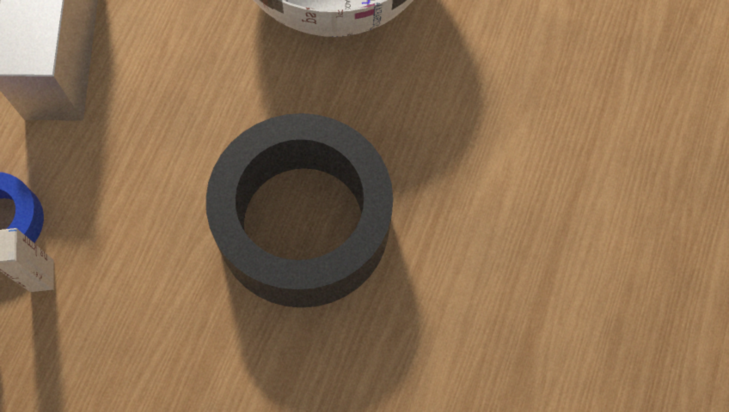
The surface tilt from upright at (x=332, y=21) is 4 degrees.
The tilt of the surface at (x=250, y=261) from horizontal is 0 degrees.
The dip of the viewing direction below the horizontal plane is 71 degrees.
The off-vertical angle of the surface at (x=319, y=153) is 0 degrees.
